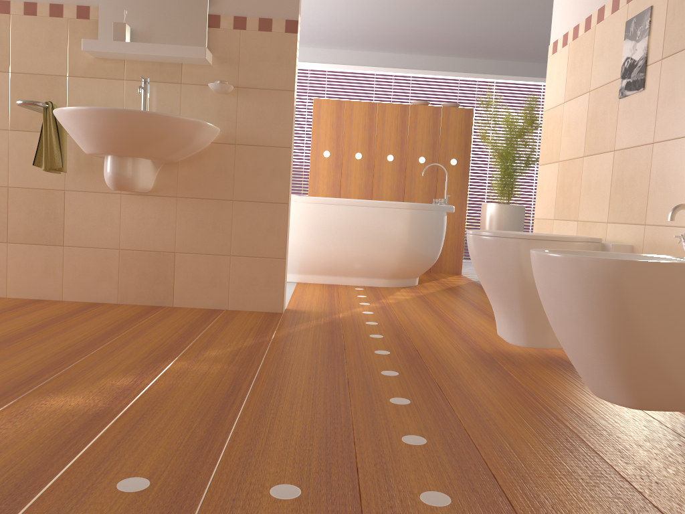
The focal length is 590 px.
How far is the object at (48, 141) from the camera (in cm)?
264.6
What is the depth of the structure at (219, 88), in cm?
276.6
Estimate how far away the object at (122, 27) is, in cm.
270.5
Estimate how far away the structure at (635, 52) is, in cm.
208.5
